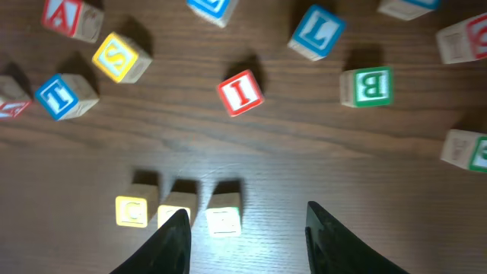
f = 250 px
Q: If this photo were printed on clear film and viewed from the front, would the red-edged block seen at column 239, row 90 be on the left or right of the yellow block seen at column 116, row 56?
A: right
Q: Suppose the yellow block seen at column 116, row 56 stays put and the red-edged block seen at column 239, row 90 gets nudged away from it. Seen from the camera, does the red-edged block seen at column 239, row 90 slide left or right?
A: right
